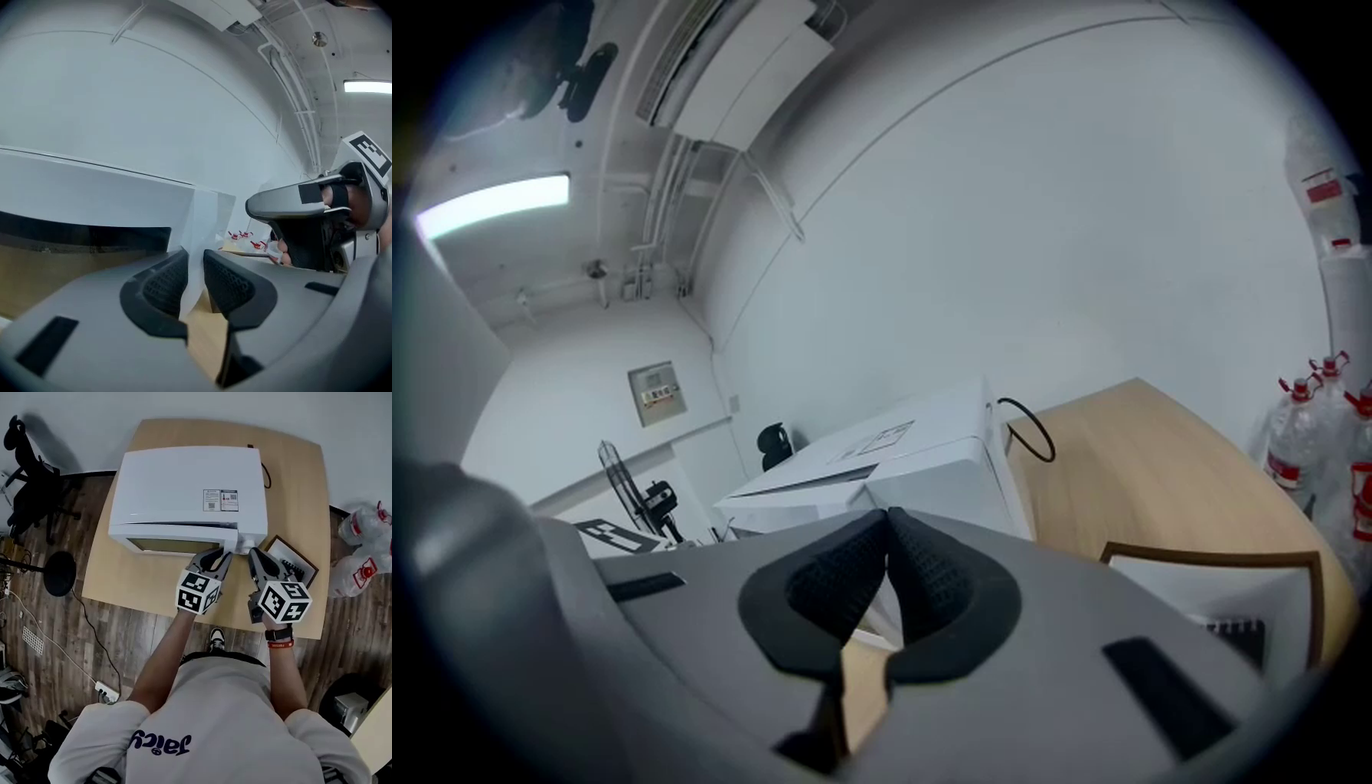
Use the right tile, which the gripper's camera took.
**Question:** Please identify which of the spot at [734, 219] and the spot at [1038, 413] is nearest the camera. Tell me briefly.
**Answer:** The spot at [1038, 413] is closer.

**Question:** Please identify which of the spot at [907, 262] and the spot at [804, 400] is nearest the camera. Tell me briefly.
**Answer:** The spot at [907, 262] is closer.

**Question:** Please identify which of the spot at [728, 468] and the spot at [854, 200] is nearest the camera. Tell me briefly.
**Answer:** The spot at [854, 200] is closer.

**Question:** how far is the spot at [854, 200] from the spot at [1038, 413] in real life
Tell me briefly.
**Answer:** Estimated: 134.8 cm.

**Question:** What distance is there between the spot at [728, 468] and the spot at [734, 219]? Tell me briefly.
**Answer:** Somewhere around 245.4 cm.

